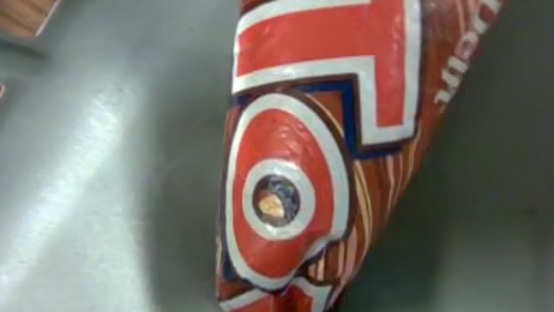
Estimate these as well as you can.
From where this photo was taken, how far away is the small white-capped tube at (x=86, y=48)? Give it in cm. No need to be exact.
no small white-capped tube in this image
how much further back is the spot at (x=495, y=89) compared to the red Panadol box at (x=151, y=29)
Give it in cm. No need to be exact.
red Panadol box not visible
What depth does the camera see the spot at (x=163, y=23) at? Give it in cm. No need to be exact.
10 centimetres
